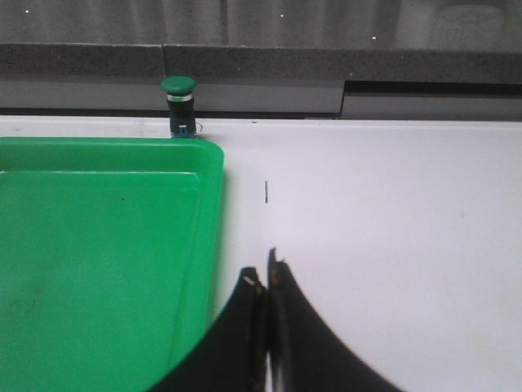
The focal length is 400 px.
Should the robot shift its gripper right or left to make more space between the gripper and the green button?

right

Answer right or left: which side of the green tray at (109, 220) is the gripper on in the image?

right

In the image, is the green button up or down from the green tray at (109, 220)?

up

So if the arm pushes the gripper 4 inches forward, do the fingertips end up past the green tray at (109, 220) or not?

No

If the gripper moves 30 inches forward, will its fingertips overshoot the green button?

Yes

